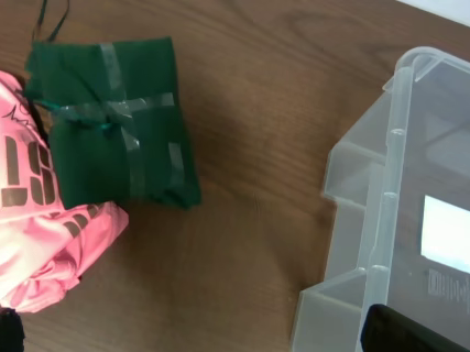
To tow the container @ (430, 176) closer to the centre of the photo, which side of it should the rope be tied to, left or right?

Left

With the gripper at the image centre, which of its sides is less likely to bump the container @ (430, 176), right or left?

Left

